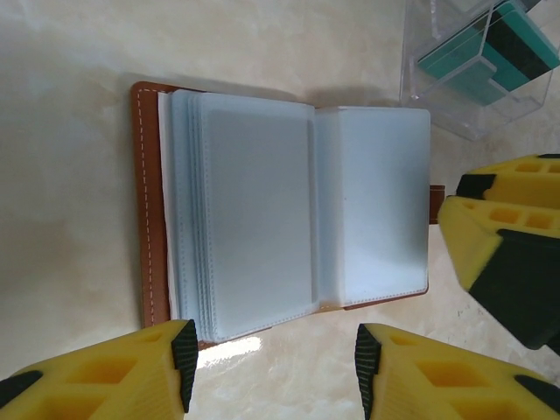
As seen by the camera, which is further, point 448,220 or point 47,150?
point 448,220

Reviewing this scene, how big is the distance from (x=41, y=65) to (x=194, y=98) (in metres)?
0.048

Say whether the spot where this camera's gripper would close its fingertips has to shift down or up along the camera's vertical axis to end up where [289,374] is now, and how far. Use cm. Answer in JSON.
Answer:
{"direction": "down", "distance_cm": 4.7}

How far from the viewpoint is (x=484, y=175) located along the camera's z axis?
17.2 centimetres

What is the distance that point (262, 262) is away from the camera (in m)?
0.144

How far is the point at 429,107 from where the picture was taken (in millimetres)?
239

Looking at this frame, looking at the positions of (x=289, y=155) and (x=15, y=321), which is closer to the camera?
(x=15, y=321)

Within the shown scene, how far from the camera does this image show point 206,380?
145 millimetres

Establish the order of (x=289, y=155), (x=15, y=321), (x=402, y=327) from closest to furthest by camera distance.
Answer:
(x=15, y=321), (x=289, y=155), (x=402, y=327)

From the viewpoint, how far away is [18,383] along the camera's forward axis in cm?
6.0

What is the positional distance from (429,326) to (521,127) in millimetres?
235

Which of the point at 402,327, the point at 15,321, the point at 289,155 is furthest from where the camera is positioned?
the point at 402,327

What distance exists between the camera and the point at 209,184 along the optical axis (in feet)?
0.421

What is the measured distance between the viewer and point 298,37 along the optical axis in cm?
16.9

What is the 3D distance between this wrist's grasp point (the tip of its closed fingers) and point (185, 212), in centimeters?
5.8

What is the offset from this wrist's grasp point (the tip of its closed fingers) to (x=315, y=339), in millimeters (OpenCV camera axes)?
(21, 32, 88)

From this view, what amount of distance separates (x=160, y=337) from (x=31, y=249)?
0.197ft

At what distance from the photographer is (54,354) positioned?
113 millimetres

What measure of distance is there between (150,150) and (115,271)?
4.5 centimetres

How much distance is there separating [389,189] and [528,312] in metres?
0.076

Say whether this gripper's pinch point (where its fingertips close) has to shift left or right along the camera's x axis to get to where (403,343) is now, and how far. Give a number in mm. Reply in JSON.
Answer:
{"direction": "right", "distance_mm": 29}

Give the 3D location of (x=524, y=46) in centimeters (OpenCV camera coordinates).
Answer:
(15.6, -10.4, 21.3)

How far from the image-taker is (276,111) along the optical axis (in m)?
0.144

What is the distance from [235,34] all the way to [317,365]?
16.7 centimetres

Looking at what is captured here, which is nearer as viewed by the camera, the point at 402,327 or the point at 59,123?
the point at 59,123

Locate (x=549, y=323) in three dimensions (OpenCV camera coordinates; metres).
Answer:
(0.108, 0.043, 0.133)

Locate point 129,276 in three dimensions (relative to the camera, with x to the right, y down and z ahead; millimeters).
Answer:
(-53, 24, 126)
